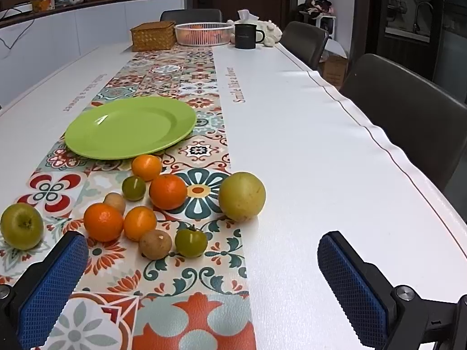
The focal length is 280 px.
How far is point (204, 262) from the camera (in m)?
0.243
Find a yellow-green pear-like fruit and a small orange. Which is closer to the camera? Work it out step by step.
Yellow-green pear-like fruit: pixel (242, 196), depth ≈ 26.0 cm
Small orange: pixel (147, 167), depth ≈ 33.3 cm
Depths: 26.0 < 33.3
Answer: yellow-green pear-like fruit
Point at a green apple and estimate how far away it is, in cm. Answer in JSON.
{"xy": [21, 225], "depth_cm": 22.9}
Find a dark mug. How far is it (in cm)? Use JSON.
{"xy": [247, 35], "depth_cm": 101.1}
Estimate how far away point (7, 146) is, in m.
0.440
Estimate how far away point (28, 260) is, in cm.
23.3
